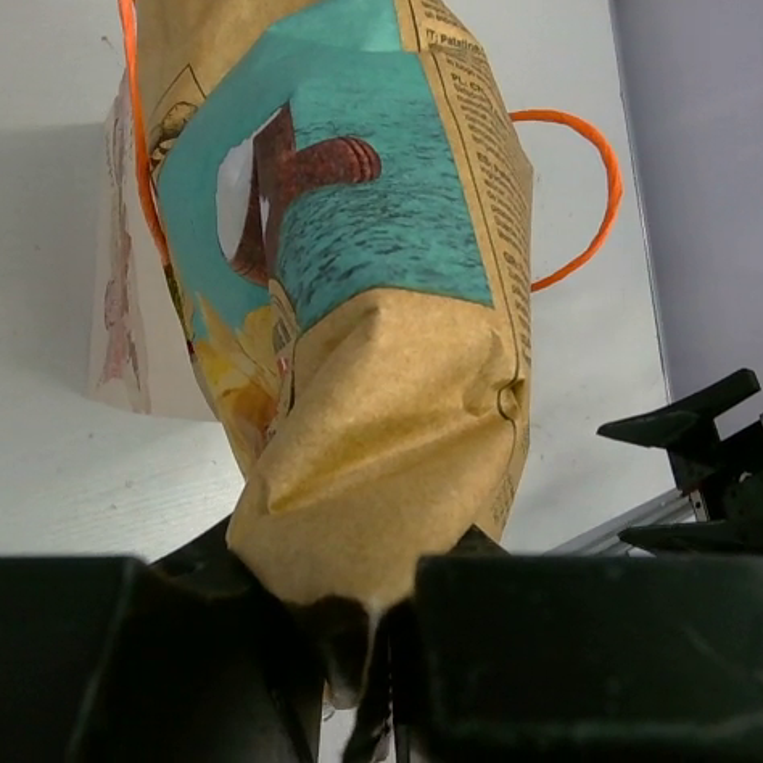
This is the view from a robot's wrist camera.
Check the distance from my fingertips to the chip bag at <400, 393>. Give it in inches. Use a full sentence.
Measured at the fingertips, my distance to the chip bag at <400, 393> is 2.3 in.
